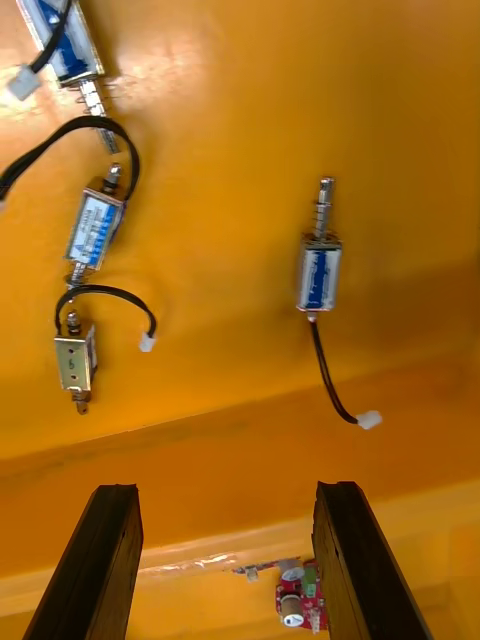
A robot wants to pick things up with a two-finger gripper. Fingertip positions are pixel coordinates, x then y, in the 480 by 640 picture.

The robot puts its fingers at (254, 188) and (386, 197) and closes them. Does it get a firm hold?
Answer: Yes

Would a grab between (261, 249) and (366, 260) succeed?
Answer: Yes

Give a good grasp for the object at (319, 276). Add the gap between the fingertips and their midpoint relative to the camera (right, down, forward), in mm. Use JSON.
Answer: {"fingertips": [[271, 239], [361, 245]], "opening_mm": 38, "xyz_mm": [35, -28, 161]}

